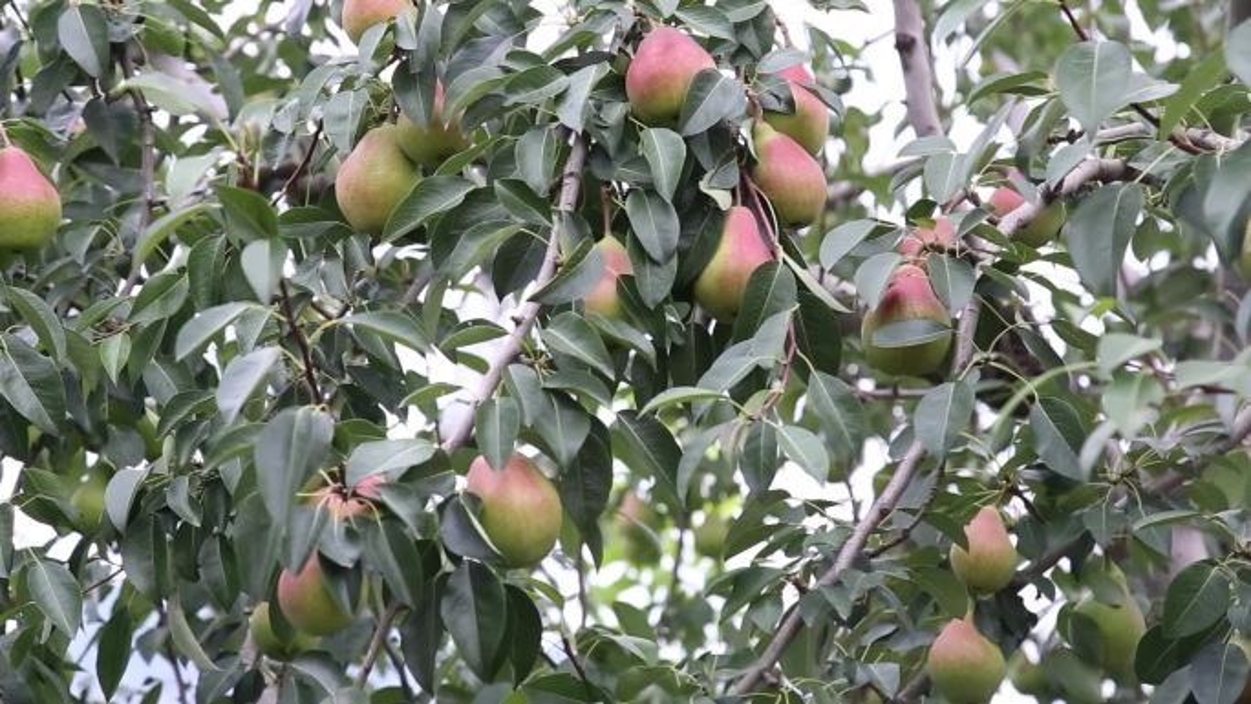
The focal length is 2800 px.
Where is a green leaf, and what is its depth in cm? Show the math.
Location: (476, 617)
Endpoints: (467, 560), (487, 681)
Span in the image = sqrt((487 - 467)^2 + (681 - 560)^2) = 123 px
Real span ≈ 8.3 cm
Distance = focal length * real span / span in the image = 2800 * 8.3 / 123 = 188.9 cm
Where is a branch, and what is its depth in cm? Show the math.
Location: (525, 309)
Endpoints: (456, 448), (584, 141)
Span in the image = sqrt((584 - 456)^2 + (448 - 141)^2) = 333 px
Real span ≈ 23.4 cm
Distance = focal length * real span / span in the image = 2800 * 23.4 / 333 = 196.8 cm
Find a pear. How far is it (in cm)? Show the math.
Location: (732, 266)
Endpoints: (714, 317), (750, 211)
Span in the image = sqrt((750 - 714)^2 + (317 - 211)^2) = 112 px
Real span ≈ 8.2 cm
Distance = focal length * real span / span in the image = 2800 * 8.2 / 112 = 205.0 cm
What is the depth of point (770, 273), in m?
1.988
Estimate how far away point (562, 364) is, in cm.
193.9
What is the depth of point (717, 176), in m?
2.067
